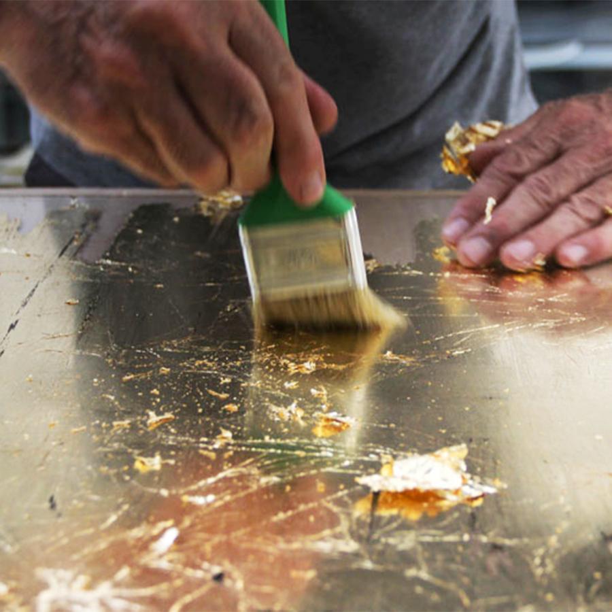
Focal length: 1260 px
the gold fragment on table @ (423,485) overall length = 5 centimetres
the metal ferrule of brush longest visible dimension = 5 centimetres
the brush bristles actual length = 6 centimetres
